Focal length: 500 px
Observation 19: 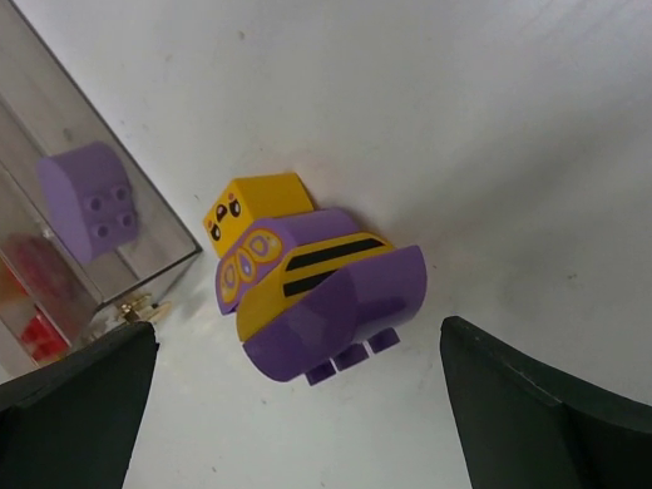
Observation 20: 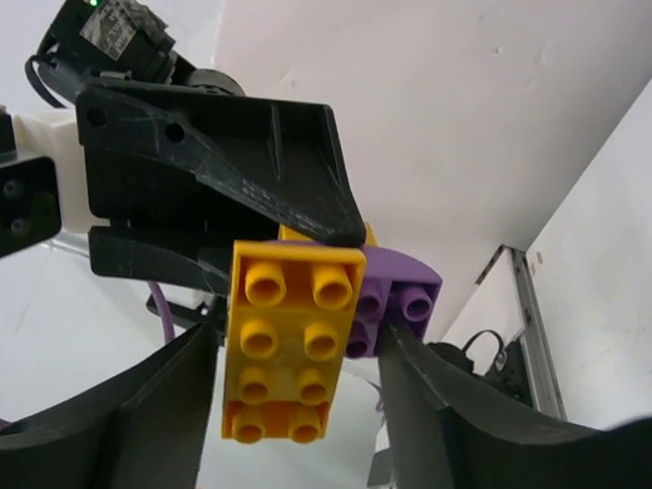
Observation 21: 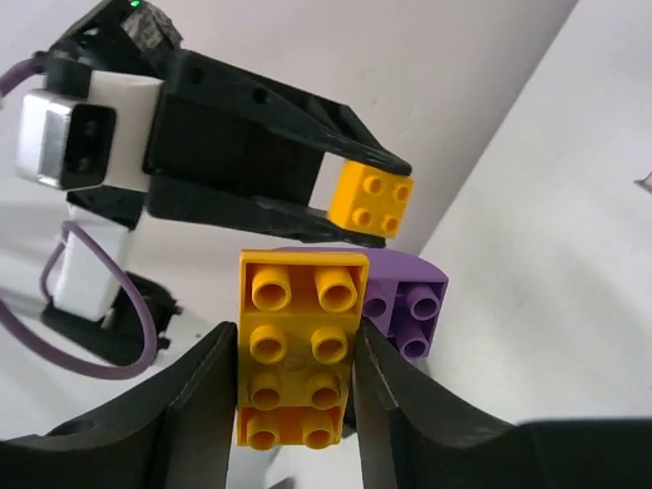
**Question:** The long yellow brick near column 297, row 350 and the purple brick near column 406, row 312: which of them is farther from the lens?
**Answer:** The purple brick.

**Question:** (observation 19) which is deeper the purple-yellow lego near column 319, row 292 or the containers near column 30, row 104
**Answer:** The containers.

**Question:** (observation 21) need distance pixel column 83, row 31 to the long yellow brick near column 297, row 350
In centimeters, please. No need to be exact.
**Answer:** Roughly 26 cm.

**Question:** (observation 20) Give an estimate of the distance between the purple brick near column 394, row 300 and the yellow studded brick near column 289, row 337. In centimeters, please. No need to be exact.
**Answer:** Roughly 4 cm.

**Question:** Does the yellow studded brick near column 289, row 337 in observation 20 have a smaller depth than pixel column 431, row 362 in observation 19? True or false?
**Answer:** True.

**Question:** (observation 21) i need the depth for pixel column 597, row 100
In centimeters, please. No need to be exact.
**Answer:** Roughly 54 cm.

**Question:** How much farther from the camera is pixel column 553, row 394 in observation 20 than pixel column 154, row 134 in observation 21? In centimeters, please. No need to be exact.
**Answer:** 30 cm.

